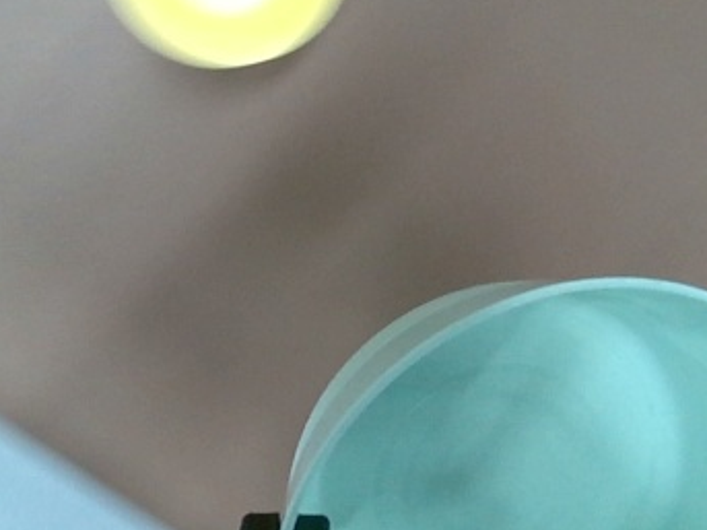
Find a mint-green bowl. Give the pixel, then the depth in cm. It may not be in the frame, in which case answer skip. 596,498, 21.2 cm
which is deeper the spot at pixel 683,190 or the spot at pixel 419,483 spot at pixel 683,190
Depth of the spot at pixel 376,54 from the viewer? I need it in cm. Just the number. 35.9
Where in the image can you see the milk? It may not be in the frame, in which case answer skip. skip
